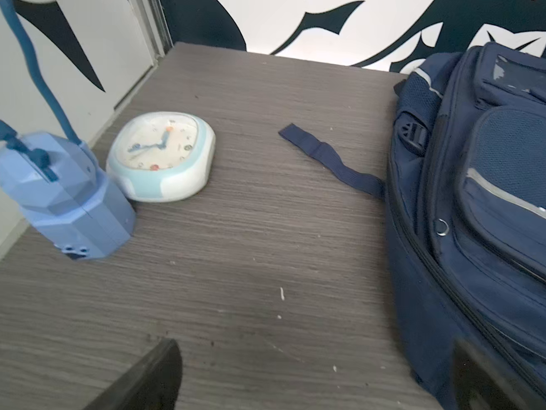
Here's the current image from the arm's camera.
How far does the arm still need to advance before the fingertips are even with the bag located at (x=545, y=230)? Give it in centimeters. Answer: Around 11.0 cm to go.
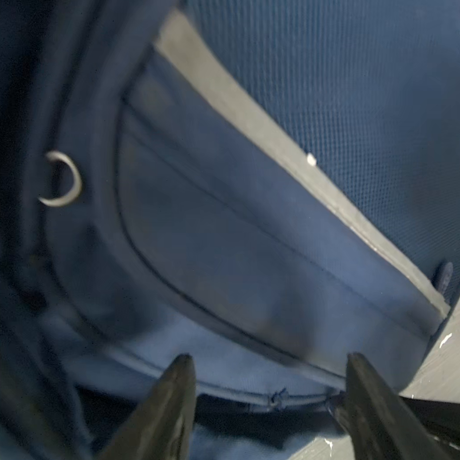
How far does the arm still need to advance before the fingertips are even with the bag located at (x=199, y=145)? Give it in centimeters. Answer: Around 2.2 cm to go.
